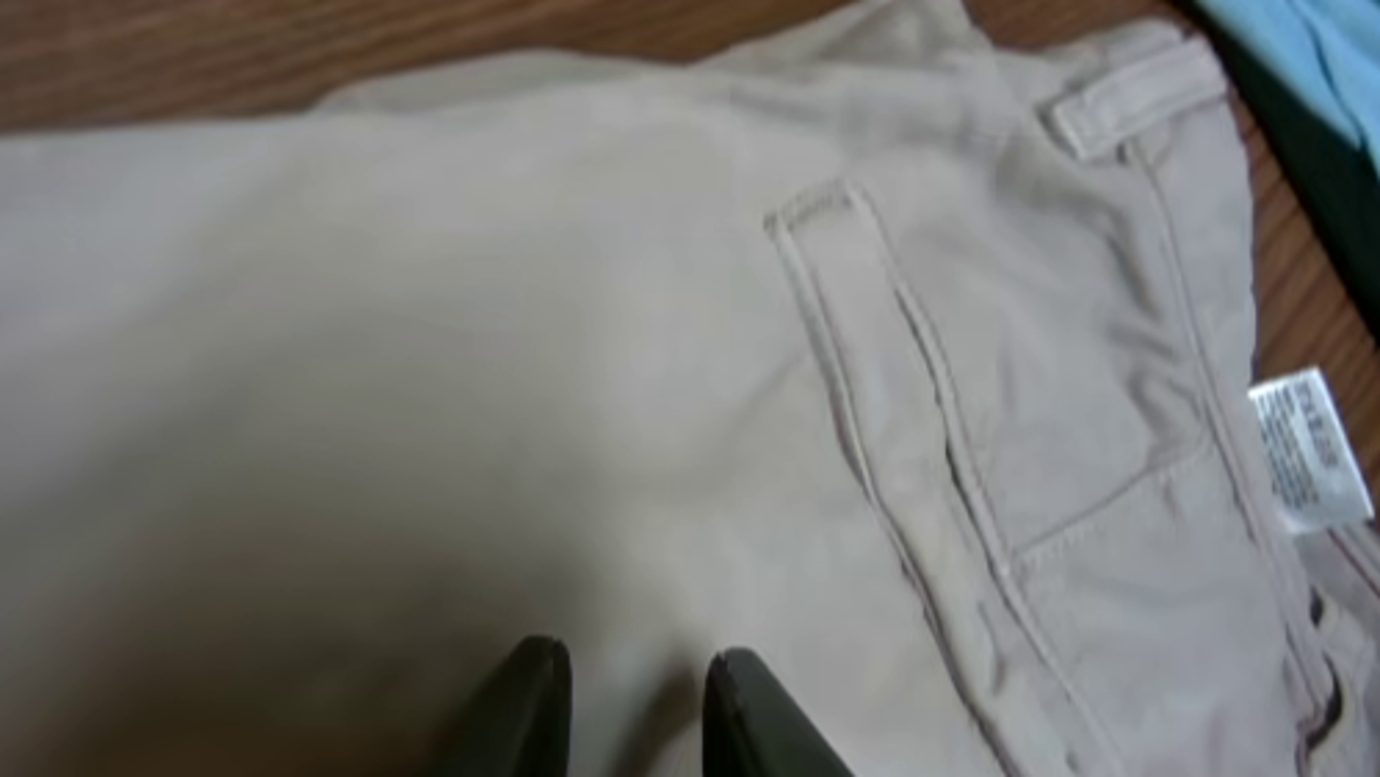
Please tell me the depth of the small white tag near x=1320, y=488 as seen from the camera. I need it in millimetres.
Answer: Approximately 236 millimetres
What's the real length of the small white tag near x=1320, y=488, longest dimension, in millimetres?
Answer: Approximately 42 millimetres
